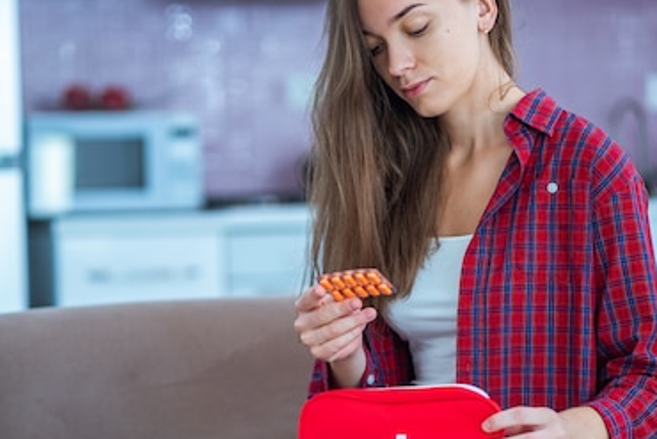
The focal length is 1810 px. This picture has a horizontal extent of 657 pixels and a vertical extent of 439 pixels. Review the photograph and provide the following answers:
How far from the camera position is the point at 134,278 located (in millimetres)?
5382

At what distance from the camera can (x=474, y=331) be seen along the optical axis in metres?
2.12

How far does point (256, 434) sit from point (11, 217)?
2.86 m

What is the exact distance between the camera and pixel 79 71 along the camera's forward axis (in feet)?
19.7

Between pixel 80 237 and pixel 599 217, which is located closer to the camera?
pixel 599 217

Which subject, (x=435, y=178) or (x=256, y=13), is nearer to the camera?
(x=435, y=178)

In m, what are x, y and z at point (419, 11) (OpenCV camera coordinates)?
(0.11, -0.25, 2.21)

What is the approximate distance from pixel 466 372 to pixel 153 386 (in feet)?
2.07

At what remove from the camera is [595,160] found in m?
2.10

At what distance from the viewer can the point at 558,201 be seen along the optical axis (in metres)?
2.11

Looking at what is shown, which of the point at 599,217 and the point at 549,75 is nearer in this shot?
the point at 599,217

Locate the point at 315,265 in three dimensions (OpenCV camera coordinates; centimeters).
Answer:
(-2, 6, 236)

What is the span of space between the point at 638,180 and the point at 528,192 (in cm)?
13

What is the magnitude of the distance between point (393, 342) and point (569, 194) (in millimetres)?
311

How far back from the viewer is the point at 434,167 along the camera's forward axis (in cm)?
230

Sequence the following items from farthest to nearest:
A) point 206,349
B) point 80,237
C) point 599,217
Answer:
point 80,237 > point 206,349 > point 599,217

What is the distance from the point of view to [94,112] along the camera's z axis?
18.8ft

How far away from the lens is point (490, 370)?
6.94ft

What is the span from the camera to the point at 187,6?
6113mm

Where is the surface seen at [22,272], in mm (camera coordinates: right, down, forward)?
(-908, 158, 5354)

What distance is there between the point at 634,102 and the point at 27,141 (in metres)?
2.17

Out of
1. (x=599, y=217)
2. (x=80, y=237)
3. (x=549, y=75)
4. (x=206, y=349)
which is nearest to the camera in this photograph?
(x=599, y=217)

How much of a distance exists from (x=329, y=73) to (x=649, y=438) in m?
0.63
